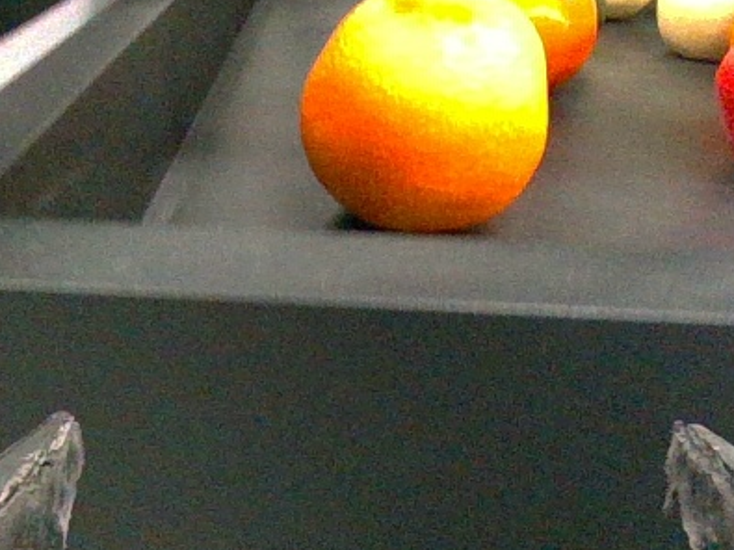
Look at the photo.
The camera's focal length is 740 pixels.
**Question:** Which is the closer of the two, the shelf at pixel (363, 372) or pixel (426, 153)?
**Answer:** shelf at pixel (363, 372)

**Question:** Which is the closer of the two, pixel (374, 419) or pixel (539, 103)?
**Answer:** pixel (374, 419)

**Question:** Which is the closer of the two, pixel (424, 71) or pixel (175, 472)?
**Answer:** pixel (175, 472)

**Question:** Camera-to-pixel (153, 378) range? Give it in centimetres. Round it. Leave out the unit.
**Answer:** 16

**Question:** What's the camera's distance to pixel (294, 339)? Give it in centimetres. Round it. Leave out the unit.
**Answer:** 15

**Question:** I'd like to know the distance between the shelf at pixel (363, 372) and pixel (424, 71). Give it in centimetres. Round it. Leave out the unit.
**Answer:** 12

